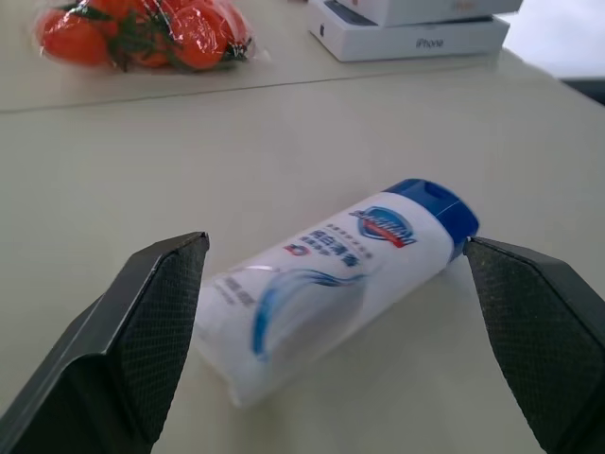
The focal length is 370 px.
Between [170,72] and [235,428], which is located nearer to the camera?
[235,428]

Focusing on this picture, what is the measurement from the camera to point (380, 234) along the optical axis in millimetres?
152

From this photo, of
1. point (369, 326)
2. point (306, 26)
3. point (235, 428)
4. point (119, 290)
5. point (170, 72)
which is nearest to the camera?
point (119, 290)

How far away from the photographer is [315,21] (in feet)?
1.227

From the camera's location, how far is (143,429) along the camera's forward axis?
6.3cm

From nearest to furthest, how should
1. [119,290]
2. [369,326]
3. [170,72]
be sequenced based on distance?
[119,290] < [369,326] < [170,72]

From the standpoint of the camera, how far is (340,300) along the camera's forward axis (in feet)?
0.440

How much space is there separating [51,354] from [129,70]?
0.965 feet

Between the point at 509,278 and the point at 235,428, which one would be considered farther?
the point at 235,428

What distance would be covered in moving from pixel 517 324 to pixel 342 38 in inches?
12.62

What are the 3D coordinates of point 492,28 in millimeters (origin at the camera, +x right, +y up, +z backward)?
(209, 210, -395)

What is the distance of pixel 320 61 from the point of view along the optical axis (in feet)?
1.156

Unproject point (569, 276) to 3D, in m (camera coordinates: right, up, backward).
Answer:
(0.052, -0.010, -0.071)

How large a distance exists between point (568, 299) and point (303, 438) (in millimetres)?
84

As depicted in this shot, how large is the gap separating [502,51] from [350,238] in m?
0.393

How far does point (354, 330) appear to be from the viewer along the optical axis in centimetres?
14.3

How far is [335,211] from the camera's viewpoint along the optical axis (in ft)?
0.646

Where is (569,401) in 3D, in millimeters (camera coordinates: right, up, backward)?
(46, -29, -62)

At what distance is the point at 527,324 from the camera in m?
0.073

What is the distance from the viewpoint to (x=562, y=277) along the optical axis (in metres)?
0.070

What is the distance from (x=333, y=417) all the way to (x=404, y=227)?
3.07 inches

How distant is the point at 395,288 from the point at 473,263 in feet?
0.165

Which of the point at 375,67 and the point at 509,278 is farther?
the point at 375,67
